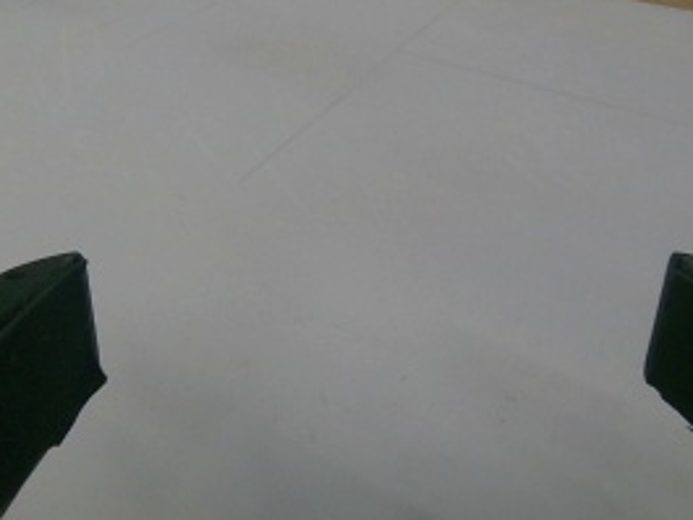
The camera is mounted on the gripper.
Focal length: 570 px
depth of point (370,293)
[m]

About 0.170 m.

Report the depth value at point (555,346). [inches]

About 6.3 in.

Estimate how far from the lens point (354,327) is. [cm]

About 16.0 cm.

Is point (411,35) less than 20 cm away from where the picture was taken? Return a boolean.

False

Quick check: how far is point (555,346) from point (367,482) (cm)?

About 6.7 cm.

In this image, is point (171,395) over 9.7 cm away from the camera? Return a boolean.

True

